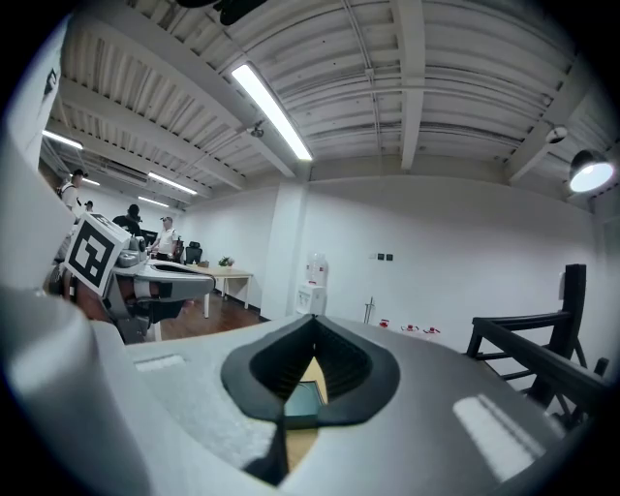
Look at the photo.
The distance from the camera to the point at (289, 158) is 2057 mm.
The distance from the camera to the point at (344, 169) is 2116 mm.
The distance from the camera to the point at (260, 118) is 1408 mm.
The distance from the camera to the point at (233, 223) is 3002 mm.
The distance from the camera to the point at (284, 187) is 2346 mm.
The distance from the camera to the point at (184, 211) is 4487 mm.
